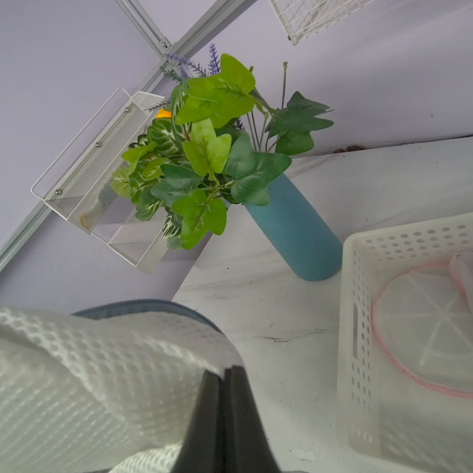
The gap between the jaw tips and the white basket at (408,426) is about 339 millimetres.
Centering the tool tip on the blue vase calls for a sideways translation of 102 millimetres right.
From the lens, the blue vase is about 404 millimetres away.
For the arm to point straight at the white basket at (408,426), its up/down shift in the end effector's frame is 235 millimetres down.
